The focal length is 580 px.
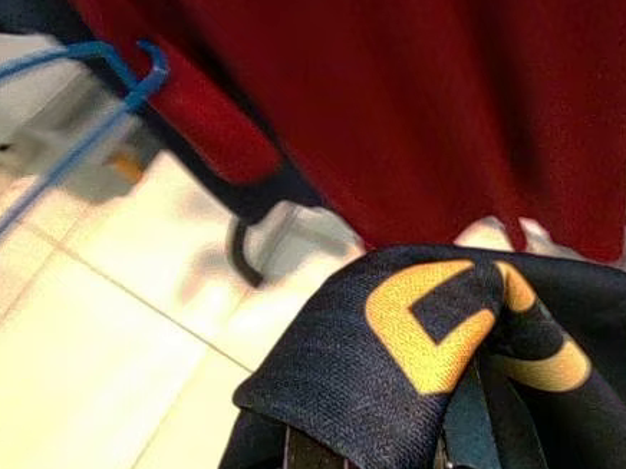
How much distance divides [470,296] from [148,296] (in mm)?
1114

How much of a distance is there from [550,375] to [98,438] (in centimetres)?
105.9

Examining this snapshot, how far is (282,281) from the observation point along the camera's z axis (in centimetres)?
98.5

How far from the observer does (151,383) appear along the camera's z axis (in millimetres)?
1037

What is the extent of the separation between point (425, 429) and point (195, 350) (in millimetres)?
1012

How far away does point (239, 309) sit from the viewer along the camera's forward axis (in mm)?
1032

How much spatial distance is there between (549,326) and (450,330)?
0.027 m

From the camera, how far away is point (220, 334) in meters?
1.029

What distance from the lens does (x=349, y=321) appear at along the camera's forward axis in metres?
0.076

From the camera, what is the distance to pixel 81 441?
1025 millimetres

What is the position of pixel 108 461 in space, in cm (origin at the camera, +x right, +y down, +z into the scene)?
(-33.7, 37.2, 99.0)

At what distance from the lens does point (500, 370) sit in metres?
0.092

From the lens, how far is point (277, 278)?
0.992m

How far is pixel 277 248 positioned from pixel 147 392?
33.6cm

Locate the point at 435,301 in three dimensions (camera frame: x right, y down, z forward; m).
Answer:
(0.016, 0.009, 0.076)

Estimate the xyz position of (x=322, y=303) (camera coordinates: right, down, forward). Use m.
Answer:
(0.001, 0.009, 0.081)

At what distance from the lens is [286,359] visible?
0.246ft
